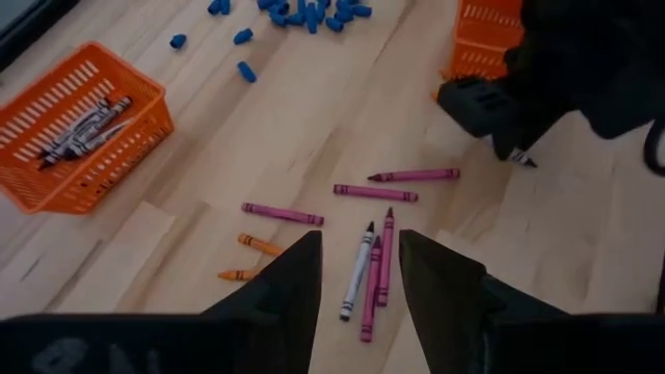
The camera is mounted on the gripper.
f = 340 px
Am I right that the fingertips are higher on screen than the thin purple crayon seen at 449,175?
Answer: no
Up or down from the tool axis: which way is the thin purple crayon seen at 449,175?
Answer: down
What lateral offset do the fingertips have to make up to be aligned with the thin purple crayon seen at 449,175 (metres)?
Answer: right by 0.104
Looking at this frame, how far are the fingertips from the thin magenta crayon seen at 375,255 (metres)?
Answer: 0.201
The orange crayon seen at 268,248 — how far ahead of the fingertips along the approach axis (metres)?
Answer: 0.174
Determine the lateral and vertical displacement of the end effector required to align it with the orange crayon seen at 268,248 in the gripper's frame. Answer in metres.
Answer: left by 0.071; down by 0.100
